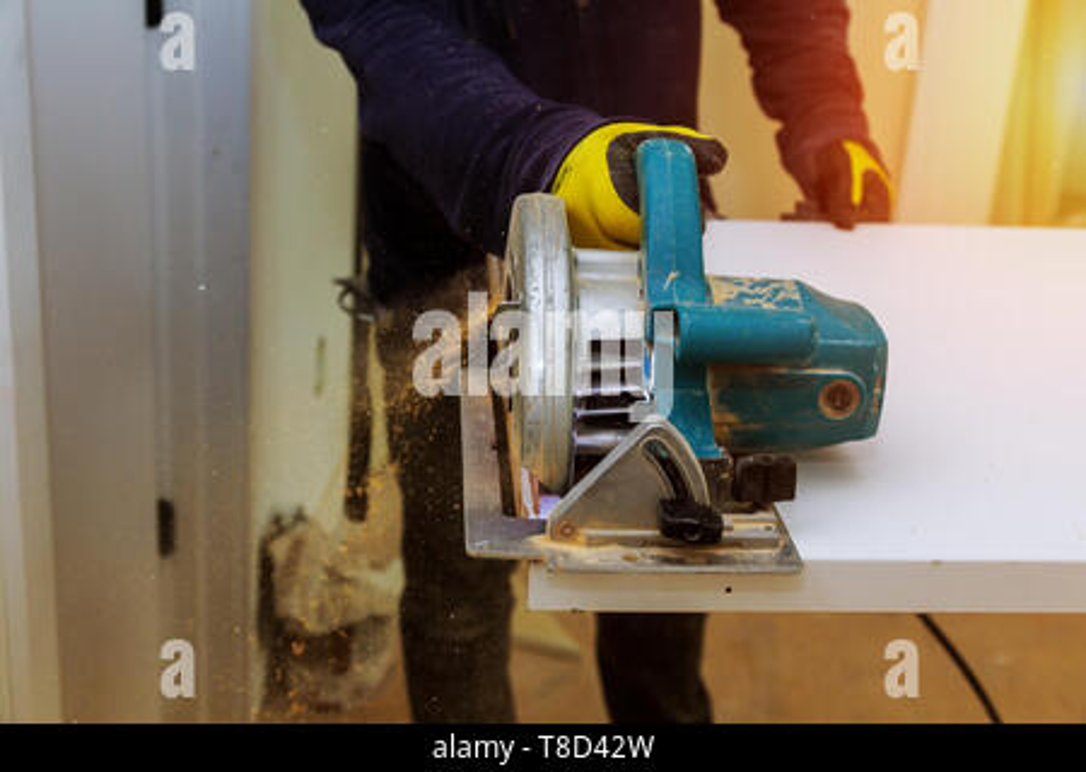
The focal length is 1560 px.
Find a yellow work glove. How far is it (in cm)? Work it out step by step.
Pixel: (616, 179)
Edges: (568, 215), (693, 131)
Size in pixels = √((693 - 568)² + (215 - 131)²) = 151 px
True size ≈ 10.0 cm
Distance = focal length × true size / size in pixels = 1560 × 10.0 / 151 = 103.3 cm
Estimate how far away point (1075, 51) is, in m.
1.519
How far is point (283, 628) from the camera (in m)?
1.523
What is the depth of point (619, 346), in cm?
97.4
